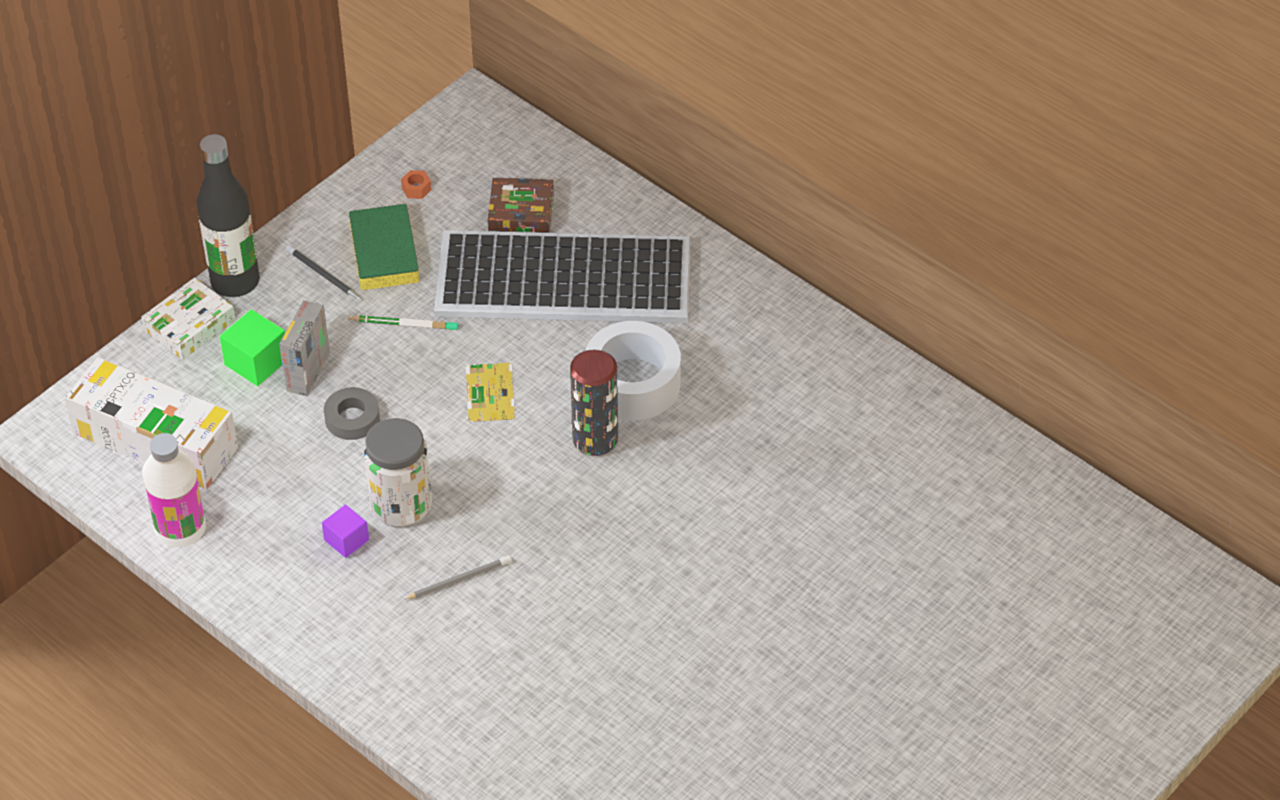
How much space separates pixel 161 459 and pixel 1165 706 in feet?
3.655

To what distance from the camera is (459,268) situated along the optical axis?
11.856ft

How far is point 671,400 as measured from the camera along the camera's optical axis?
3.489 metres

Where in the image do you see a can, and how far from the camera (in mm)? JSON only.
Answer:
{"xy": [594, 402], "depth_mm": 3369}

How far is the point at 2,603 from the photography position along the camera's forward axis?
4.153 metres

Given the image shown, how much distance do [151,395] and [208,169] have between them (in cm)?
26.9

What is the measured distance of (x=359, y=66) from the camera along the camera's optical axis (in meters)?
4.822

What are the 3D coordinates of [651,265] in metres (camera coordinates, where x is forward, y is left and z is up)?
(3.616, -0.014, 0.161)

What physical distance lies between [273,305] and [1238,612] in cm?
118.3

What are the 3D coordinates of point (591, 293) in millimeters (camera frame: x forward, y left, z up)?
(3584, 58, 127)

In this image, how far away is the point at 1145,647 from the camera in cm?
327.7

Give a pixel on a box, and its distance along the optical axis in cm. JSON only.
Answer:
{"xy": [188, 318], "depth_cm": 354.7}

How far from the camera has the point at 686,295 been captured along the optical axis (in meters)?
3.585

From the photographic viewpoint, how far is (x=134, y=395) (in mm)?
3421

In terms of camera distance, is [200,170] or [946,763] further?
[200,170]

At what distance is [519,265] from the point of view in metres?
3.613

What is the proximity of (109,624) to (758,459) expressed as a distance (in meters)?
1.127

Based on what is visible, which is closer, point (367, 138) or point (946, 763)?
point (946, 763)

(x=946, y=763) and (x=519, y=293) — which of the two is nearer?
(x=946, y=763)
